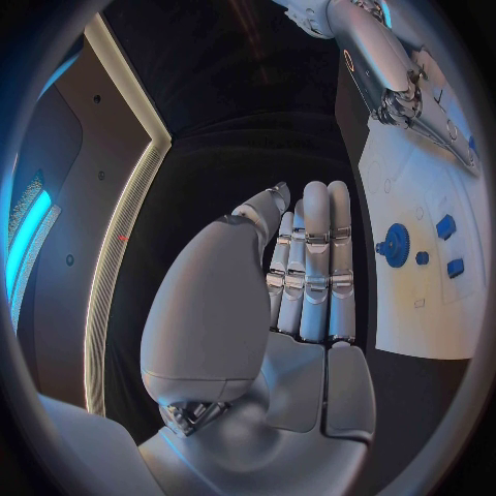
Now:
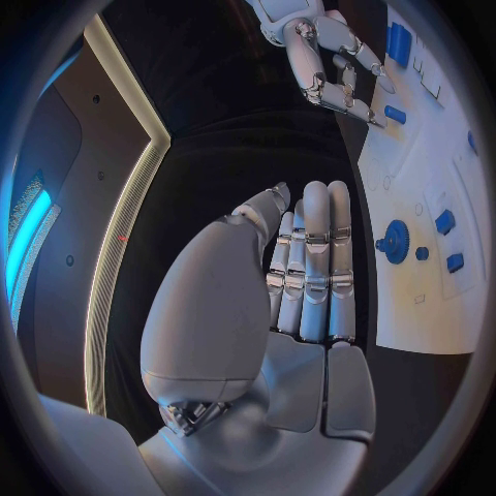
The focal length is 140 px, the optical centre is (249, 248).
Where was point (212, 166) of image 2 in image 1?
[212, 167]
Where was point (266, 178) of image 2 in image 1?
[266, 178]
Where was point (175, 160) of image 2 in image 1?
[175, 161]
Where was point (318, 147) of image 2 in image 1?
[319, 148]
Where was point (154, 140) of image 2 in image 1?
[155, 140]
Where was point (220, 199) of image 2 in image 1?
[220, 200]
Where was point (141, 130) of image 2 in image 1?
[141, 131]
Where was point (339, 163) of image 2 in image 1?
[339, 165]
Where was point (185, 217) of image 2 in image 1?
[185, 218]
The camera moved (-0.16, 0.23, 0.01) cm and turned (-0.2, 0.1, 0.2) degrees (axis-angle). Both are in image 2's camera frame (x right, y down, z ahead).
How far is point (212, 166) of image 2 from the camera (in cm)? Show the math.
In image 1: (212, 167)
Lens distortion: too large to triangulate
Depth ≈ 91.3 cm
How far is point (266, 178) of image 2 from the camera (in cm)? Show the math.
In image 1: (266, 178)
Lens distortion: too large to triangulate
Depth ≈ 72.9 cm
